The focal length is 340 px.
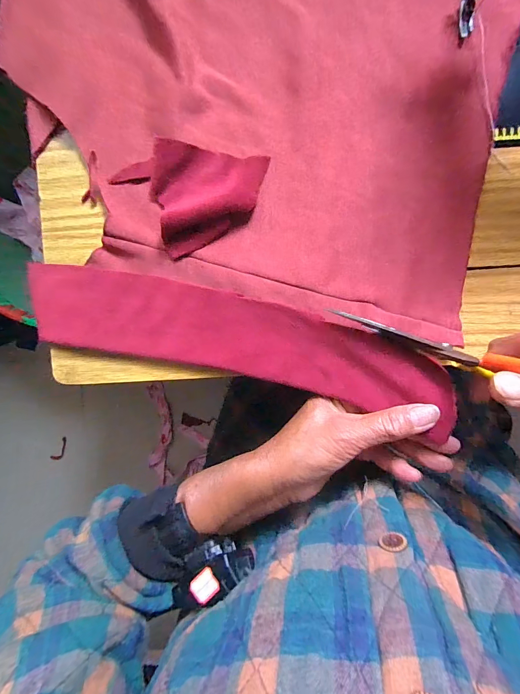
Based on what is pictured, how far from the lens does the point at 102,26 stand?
0.249 meters

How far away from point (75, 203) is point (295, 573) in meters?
0.307

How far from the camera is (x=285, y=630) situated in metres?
0.166

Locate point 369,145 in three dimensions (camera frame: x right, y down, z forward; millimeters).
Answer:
(84, -155, 258)

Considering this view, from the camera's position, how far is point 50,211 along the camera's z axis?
0.264 metres

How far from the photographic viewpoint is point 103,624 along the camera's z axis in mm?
231

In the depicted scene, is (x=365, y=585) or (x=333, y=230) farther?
(x=333, y=230)

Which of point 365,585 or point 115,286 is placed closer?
point 365,585

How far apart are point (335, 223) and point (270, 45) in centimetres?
14.3

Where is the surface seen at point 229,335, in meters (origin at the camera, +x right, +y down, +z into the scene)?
(-0.023, -0.009, 0.261)

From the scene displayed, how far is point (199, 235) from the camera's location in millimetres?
258

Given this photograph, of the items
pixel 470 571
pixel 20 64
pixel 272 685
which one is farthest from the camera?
pixel 20 64

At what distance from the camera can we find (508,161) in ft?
0.870

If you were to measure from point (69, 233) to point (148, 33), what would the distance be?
159 mm

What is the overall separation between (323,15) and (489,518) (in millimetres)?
448

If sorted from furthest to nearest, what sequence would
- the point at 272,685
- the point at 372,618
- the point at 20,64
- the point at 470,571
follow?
the point at 20,64 → the point at 470,571 → the point at 372,618 → the point at 272,685

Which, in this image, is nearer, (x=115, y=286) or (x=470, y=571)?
(x=470, y=571)

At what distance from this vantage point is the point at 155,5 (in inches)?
9.56

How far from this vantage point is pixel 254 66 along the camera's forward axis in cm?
25.7

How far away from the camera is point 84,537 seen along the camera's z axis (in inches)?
11.10

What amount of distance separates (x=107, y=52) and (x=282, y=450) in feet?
1.067

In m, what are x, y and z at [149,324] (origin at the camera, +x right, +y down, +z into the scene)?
(-0.086, -0.018, 0.262)

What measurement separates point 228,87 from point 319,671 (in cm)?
36.1
